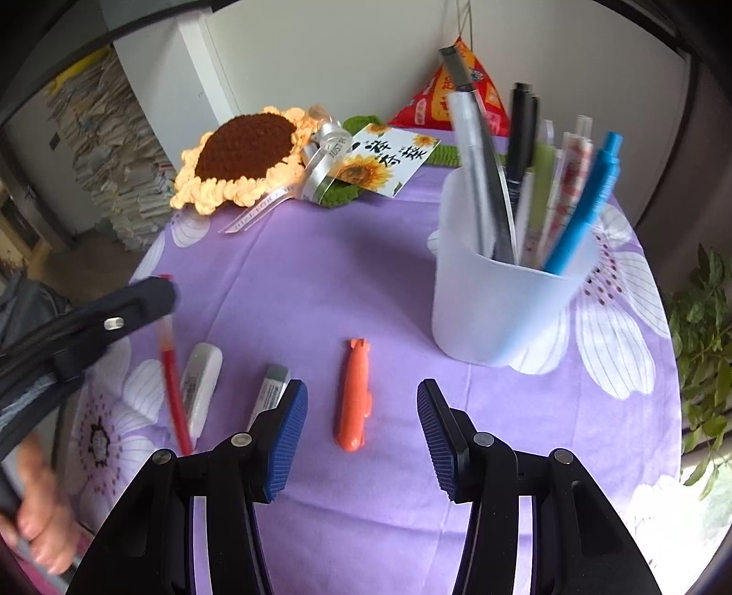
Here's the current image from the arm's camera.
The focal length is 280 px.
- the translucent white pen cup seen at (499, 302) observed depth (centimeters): 10
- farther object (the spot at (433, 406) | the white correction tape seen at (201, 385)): white correction tape seen at (201, 385)
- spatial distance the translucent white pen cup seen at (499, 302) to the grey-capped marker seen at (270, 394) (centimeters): 14
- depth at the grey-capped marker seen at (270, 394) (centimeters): 16
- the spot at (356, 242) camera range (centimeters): 23
